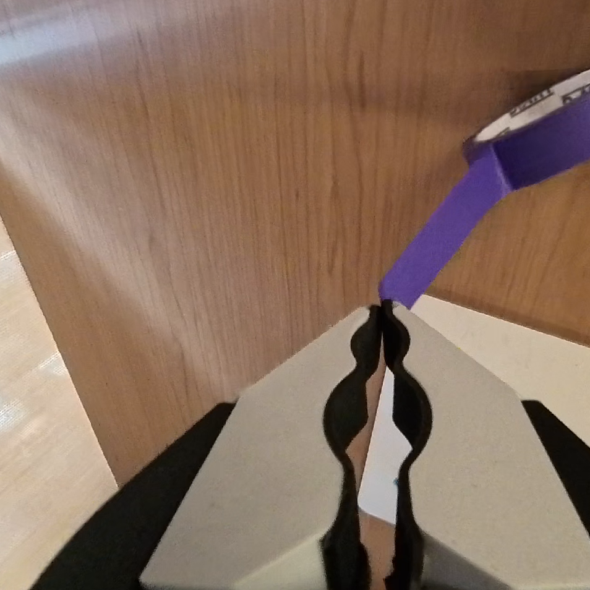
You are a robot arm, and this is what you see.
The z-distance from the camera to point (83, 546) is 7.3 cm.
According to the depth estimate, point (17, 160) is 52.9 cm from the camera.
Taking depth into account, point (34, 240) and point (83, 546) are 55.9 cm apart.
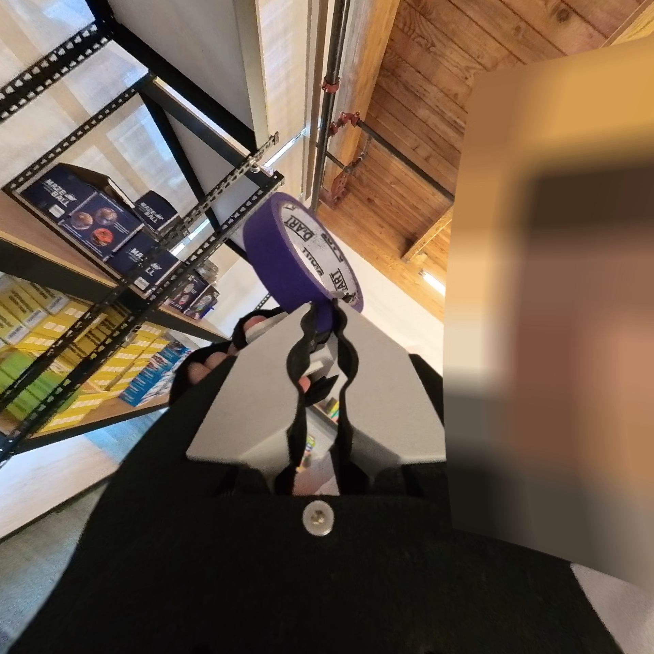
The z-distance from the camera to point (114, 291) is 70.3 cm.
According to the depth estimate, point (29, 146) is 85.9 cm from the camera.
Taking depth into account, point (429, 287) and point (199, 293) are 286.6 cm apart.
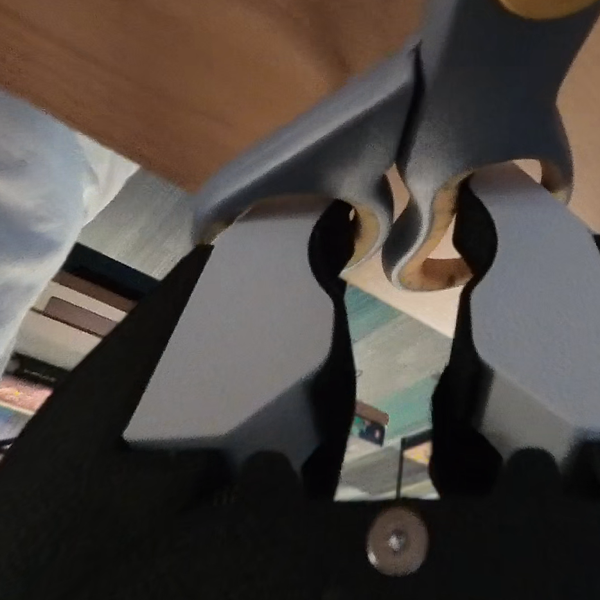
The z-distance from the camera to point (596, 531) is 5.2 cm.
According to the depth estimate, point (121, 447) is 7.4 cm from the camera.
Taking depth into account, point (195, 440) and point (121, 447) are 0.9 cm apart.
